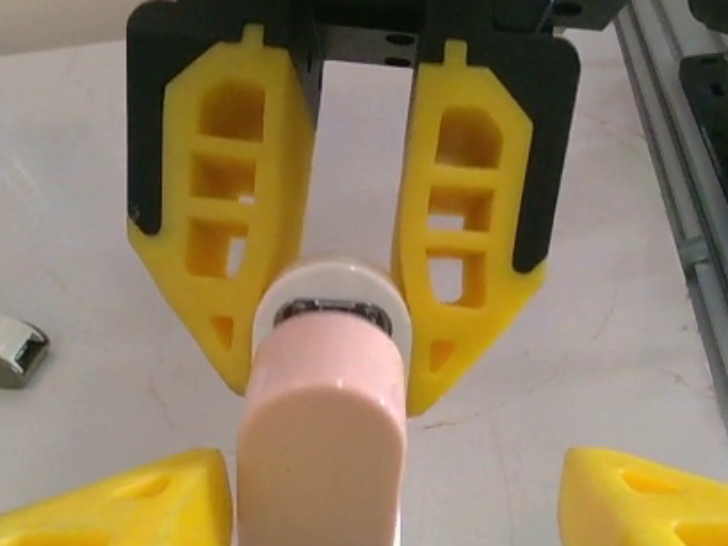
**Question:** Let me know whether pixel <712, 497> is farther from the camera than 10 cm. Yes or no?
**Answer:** No.

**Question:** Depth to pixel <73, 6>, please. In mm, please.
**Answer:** Roughly 725 mm.

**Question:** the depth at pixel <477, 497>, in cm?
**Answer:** Somewhere near 28.3 cm.

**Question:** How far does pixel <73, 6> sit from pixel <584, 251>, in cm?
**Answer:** Close to 61.9 cm.

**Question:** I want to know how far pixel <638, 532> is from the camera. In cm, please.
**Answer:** I'd estimate 6.9 cm.

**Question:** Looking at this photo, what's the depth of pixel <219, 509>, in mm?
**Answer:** It's 93 mm away.

